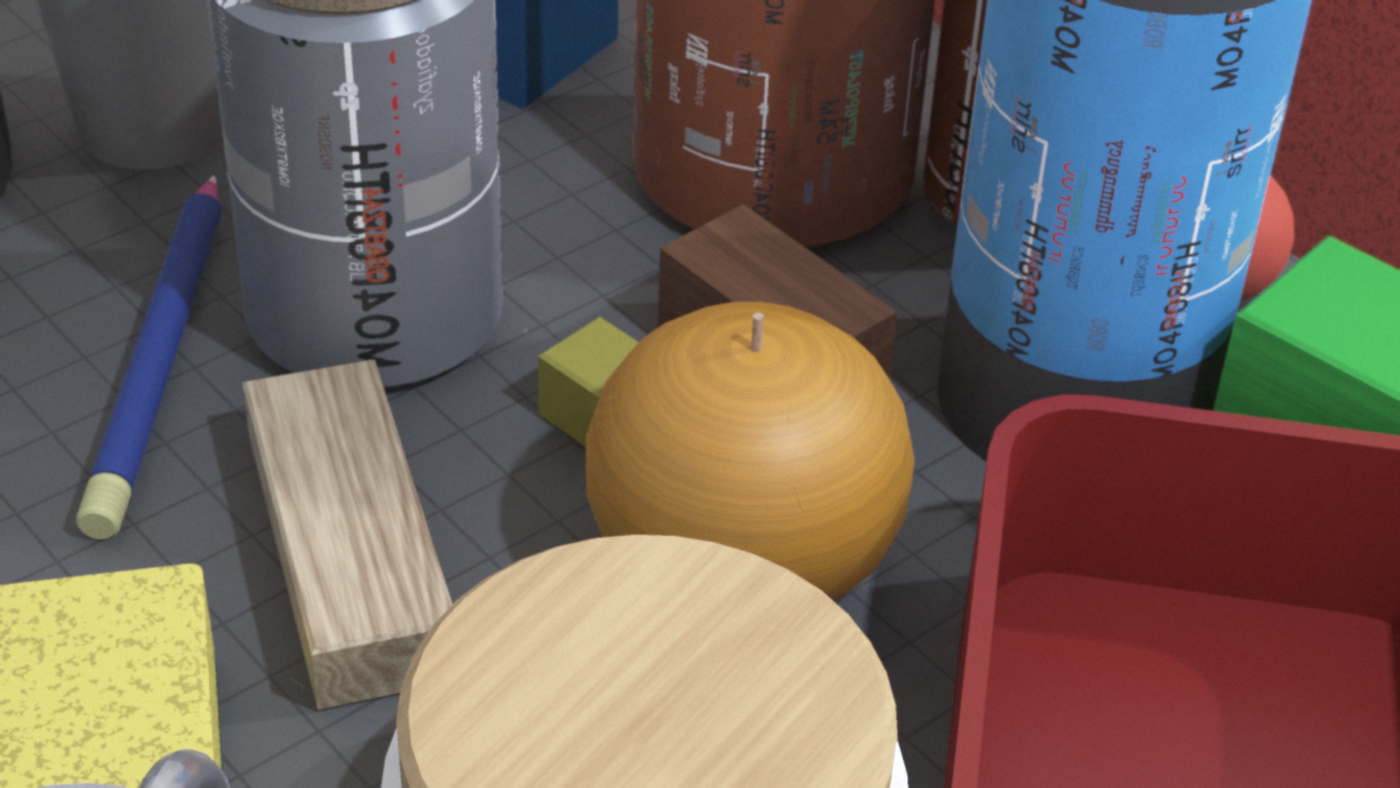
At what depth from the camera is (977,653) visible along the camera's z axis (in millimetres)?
517

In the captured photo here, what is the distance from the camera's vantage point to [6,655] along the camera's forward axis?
53.9cm

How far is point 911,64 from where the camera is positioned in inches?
26.99

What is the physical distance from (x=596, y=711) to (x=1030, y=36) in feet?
0.799

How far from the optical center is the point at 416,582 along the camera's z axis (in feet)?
1.901

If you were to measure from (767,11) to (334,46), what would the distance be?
0.426ft

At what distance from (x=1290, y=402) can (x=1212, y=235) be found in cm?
4.9

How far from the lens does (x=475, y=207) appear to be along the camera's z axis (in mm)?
636

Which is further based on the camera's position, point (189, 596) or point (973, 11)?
point (973, 11)

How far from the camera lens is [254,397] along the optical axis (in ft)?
2.055

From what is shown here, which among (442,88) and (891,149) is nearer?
(442,88)

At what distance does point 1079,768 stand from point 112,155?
353 millimetres

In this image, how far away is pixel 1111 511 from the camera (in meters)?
0.598

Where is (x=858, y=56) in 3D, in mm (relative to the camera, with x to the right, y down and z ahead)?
(44, -93, 666)

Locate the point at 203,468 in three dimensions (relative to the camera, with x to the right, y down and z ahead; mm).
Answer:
(-131, 20, 637)

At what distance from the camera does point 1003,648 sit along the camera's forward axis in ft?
1.952

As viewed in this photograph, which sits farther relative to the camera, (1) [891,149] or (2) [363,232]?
(1) [891,149]

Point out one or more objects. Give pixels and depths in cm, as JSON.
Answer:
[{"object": "block", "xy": [345, 527], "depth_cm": 59.2}]
